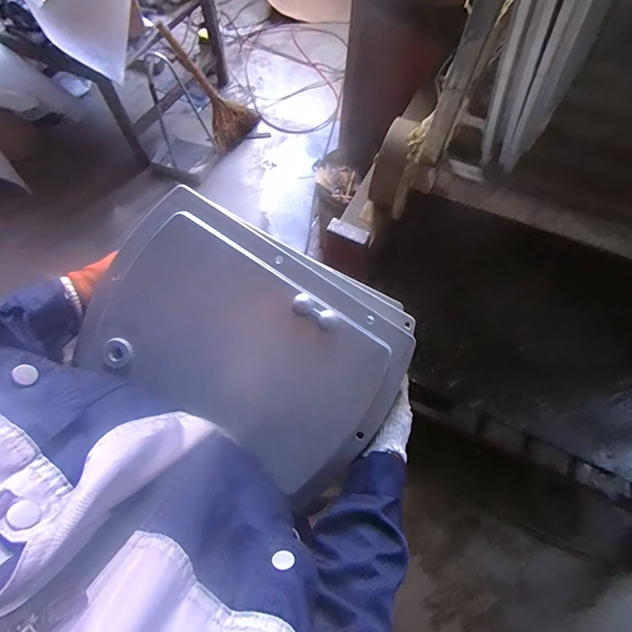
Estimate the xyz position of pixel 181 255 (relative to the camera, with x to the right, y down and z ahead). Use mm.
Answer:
(-158, -71, 437)

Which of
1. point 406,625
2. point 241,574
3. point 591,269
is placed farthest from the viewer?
point 591,269

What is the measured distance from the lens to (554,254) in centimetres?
125.4

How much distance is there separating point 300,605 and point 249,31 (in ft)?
9.072

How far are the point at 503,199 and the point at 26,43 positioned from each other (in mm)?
2072

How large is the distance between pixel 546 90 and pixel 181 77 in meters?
2.001

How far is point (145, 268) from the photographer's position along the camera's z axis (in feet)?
1.439

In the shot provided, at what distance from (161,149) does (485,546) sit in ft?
6.991

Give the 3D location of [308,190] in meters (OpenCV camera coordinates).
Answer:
(-0.037, -0.609, 1.799)

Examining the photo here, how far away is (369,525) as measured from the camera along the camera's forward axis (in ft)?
1.282

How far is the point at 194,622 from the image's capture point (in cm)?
19.0

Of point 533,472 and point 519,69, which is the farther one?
point 533,472

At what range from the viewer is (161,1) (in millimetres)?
1485

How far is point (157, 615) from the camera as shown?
0.590 feet

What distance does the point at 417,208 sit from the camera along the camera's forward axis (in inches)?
53.49

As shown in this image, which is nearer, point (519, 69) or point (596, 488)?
point (519, 69)

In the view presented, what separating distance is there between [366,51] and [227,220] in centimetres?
108.6

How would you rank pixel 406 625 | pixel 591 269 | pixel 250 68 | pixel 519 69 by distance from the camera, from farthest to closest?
pixel 250 68 > pixel 591 269 > pixel 406 625 > pixel 519 69

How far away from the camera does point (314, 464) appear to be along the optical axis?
0.444 m

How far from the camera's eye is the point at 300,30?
2252 mm

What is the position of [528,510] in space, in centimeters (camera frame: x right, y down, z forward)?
(68.1, 62.5, 118.6)

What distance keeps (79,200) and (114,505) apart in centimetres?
191.7
